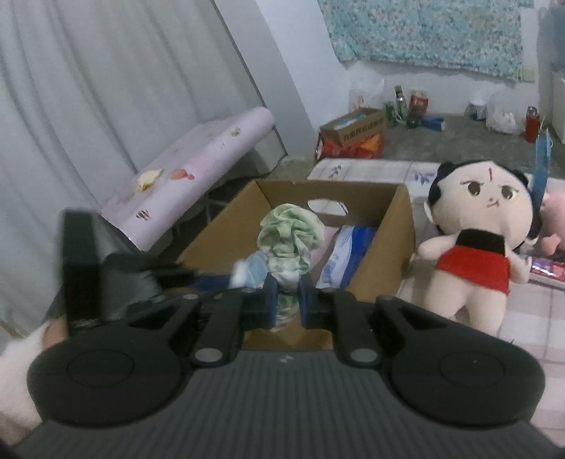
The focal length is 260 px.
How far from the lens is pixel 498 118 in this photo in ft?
3.510

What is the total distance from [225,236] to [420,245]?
11.94 inches

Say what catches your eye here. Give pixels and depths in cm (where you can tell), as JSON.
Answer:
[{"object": "box", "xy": [398, 246], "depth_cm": 31.7}, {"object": "pink plush", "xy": [553, 219]}, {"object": "crumpled green-patterned cloth", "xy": [291, 233]}, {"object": "red skirt", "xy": [475, 269], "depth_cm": 23.6}, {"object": "lilac padded bench", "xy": [197, 159], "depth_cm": 94.8}, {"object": "small carton", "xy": [356, 128], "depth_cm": 129.2}]

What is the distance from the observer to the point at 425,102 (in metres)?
1.442

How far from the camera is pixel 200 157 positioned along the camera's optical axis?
0.954 m

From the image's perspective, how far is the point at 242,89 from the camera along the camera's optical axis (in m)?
1.449

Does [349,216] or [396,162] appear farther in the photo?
[396,162]

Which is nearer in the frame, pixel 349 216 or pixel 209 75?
pixel 349 216

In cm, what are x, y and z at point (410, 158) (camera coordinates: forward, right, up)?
(124.8, 64.0, 31.8)

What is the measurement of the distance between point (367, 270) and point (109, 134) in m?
1.377

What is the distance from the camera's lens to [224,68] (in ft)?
4.386

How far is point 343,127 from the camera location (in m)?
1.277

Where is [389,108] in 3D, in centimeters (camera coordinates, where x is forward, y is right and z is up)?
(147.0, 63.5, 69.3)

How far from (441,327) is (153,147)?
4.948 feet

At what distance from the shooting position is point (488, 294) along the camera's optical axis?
223 mm

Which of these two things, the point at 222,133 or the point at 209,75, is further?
the point at 209,75

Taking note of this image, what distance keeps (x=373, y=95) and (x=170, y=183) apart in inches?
51.18

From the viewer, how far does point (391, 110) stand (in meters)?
1.480
